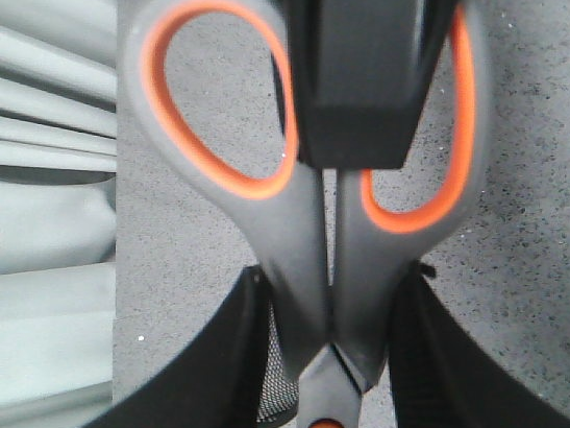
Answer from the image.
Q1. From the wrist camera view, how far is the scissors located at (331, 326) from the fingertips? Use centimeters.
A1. 0.4

